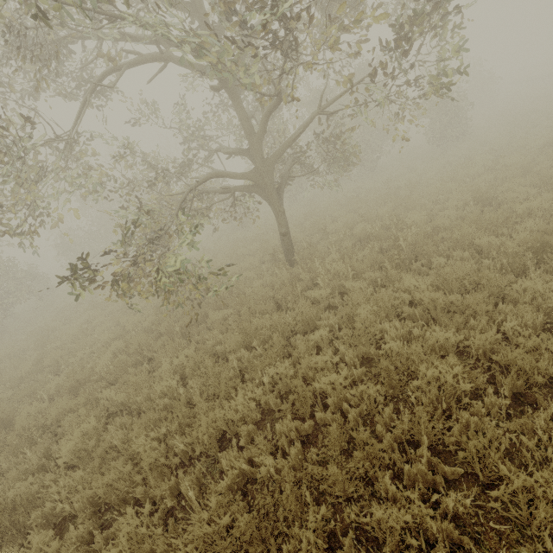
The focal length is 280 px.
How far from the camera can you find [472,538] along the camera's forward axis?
103 inches

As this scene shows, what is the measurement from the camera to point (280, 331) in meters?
6.10

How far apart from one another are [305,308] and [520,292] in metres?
3.81

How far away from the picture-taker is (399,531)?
2539mm

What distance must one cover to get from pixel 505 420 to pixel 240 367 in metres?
4.30

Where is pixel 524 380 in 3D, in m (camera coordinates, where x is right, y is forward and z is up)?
(3.34, 3.72, -1.40)

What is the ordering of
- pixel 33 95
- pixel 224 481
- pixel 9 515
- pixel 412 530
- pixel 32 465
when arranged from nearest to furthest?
pixel 412 530
pixel 224 481
pixel 9 515
pixel 32 465
pixel 33 95

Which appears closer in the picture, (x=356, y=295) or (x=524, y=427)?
(x=524, y=427)

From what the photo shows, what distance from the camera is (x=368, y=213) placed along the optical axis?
393 inches

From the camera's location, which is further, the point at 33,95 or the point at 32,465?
the point at 33,95

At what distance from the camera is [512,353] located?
350 centimetres

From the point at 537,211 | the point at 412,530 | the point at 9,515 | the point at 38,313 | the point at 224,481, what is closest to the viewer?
the point at 412,530

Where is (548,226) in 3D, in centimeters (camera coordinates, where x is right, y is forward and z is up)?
(553, 563, 101)

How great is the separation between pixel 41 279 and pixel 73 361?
51.3 feet

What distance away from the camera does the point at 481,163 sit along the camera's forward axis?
10984 mm

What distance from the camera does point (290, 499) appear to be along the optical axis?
9.32ft

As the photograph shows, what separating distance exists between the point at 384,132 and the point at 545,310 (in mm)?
17477

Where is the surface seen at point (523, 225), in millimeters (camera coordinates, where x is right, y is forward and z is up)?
(5698, 6387, 1168)

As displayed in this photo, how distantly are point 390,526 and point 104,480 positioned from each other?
376 cm

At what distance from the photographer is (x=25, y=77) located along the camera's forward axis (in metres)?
8.19

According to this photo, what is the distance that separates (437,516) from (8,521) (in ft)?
19.6

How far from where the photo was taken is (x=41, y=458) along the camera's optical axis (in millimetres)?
5320

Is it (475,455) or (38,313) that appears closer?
(475,455)
